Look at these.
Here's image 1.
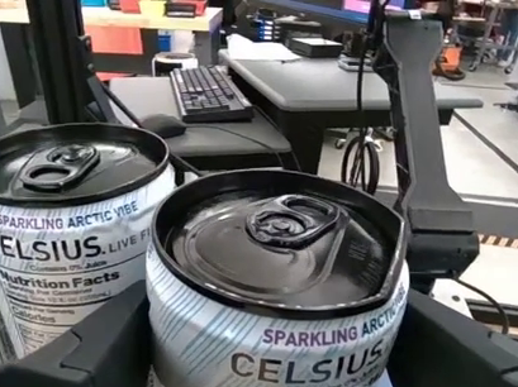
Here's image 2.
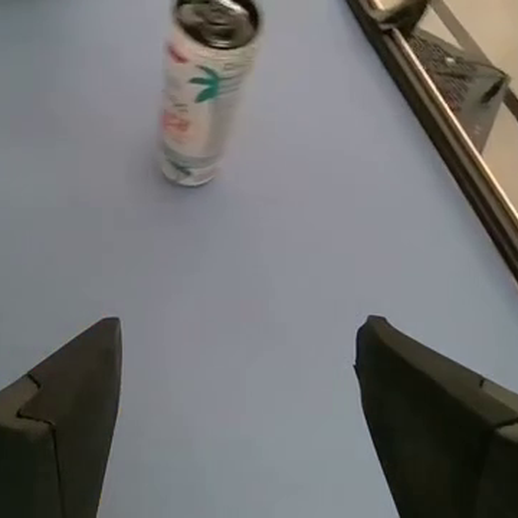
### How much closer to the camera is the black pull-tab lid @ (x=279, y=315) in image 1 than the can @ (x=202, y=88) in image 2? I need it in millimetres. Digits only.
234

